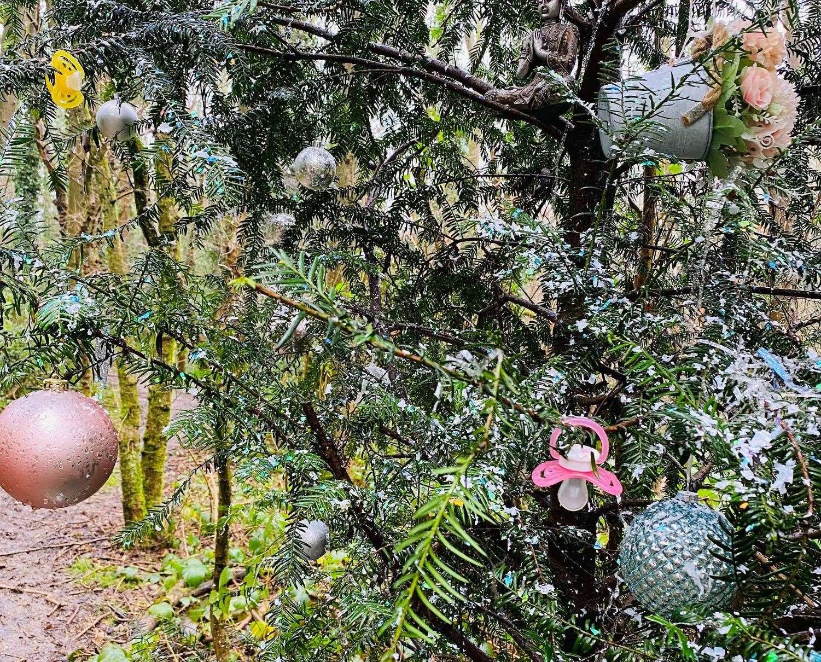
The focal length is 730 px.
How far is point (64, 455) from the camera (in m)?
0.648
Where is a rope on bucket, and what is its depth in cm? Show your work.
Position in the image: (712, 70)
Edges: (693, 123), (717, 23)
Size in pixels = √((717 - 693)² + (123 - 23)²) = 103 px
True size ≈ 8.3 cm
Depth = focal length · true size / size in pixels = 730 · 8.3 / 103 = 58.8 cm
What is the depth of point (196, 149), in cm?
60.4
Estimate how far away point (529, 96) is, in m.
0.703
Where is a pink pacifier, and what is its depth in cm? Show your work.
Position in the image: (577, 467)
Edges: (564, 507), (593, 420)
Size in pixels = √((593 - 564)² + (507 - 420)²) = 92 px
True size ≈ 5.7 cm
Depth = focal length · true size / size in pixels = 730 · 5.7 / 92 = 45.2 cm
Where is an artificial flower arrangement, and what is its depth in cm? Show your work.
Position in the image: (749, 96)
Edges: (745, 21), (750, 165)
Size in pixels = √((750 - 745)² + (165 - 21)²) = 144 px
True size ≈ 11.6 cm
Depth = focal length · true size / size in pixels = 730 · 11.6 / 144 = 58.8 cm
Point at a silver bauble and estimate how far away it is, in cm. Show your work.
Position in the image: (677, 556)
Edges: (669, 499), (684, 609)
Size in pixels = √((684 - 669)² + (609 - 499)²) = 111 px
True size ≈ 6.9 cm
Depth = focal length · true size / size in pixels = 730 · 6.9 / 111 = 45.4 cm
